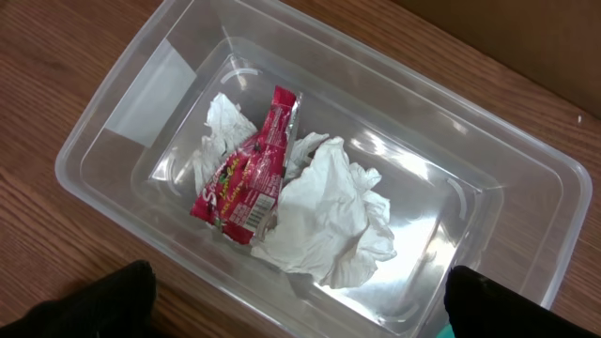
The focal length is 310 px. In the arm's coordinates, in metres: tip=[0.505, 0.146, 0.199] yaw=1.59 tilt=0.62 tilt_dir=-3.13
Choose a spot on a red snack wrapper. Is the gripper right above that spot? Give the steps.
Red snack wrapper: at (237, 201)
Going straight down, the gripper lands at: (297, 241)
Gap right in the image ≈ -0.052 m
Gap up in the image ≈ 0.034 m
Image right, in the arm's axes = (cos(yaw), sin(yaw)) = (cos(1.59), sin(1.59)) = (-0.019, 1.000)
Image up, in the arm's axes = (-sin(yaw), cos(yaw)) = (-1.000, -0.019)
Move = gap right × image right + gap up × image up = -0.052 × (-0.019, 1.000) + 0.034 × (-1.000, -0.019) = (-0.033, -0.053) m
Goal = tip + move = (0.505, 0.146) + (-0.033, -0.053) = (0.472, 0.093) m
Length of the move = √((-0.033)² + (-0.053)²) = 0.062 m
Lined up (within 0.02 m)? 0.062 ≥ 0.02, so no
